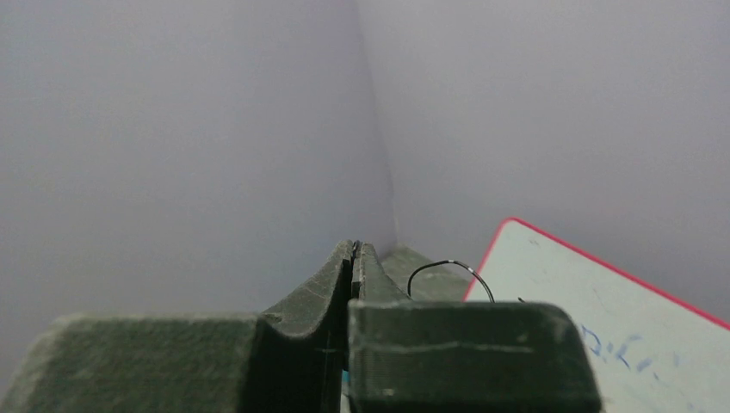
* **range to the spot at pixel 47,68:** 489 mm
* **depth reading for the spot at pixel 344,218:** 902 mm
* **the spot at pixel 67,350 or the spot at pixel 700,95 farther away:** The spot at pixel 700,95
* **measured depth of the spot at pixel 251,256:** 770 mm
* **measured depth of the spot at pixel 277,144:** 731 mm
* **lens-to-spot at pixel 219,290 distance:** 747 mm
